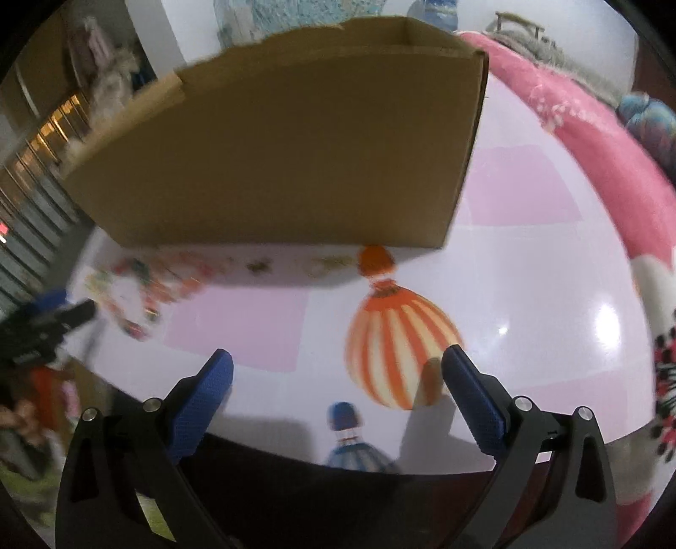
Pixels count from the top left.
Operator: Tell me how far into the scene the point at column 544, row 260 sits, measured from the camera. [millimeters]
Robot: approximately 128 millimeters
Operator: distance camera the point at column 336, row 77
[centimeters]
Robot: approximately 6.5 centimeters
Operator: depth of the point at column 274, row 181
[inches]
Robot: approximately 4.5 inches
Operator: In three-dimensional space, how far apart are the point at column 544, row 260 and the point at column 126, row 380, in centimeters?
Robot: approximately 30.3 centimeters
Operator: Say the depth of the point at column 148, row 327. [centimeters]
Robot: approximately 15.4 centimeters
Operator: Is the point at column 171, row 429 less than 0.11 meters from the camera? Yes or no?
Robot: yes
